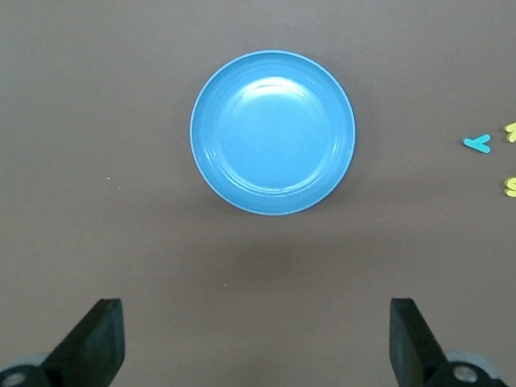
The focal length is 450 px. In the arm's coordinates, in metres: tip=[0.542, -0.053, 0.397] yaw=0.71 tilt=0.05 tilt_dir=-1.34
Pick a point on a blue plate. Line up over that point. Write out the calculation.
Blue plate: at (271, 124)
Going straight down, the gripper lands at: (286, 145)
Gap right in the image: about -0.017 m
Gap up in the image: about 0.026 m
Image right, in the arm's axes = (cos(yaw), sin(yaw)) = (cos(0.71), sin(0.71)) = (0.758, 0.652)
Image up, in the arm's axes = (-sin(yaw), cos(yaw)) = (-0.652, 0.758)
Move = gap right * image right + gap up * image up = -0.017 * (0.758, 0.652) + 0.026 * (-0.652, 0.758) = (-0.030, 0.009) m
New position = tip + move = (0.542, -0.053) + (-0.030, 0.009) = (0.512, -0.044) m
Length of the move = sqrt((-0.030)^2 + 0.009^2) = 0.031 m
Lined up before the move (within 0.02 m)? 0.031 >= 0.02, so no
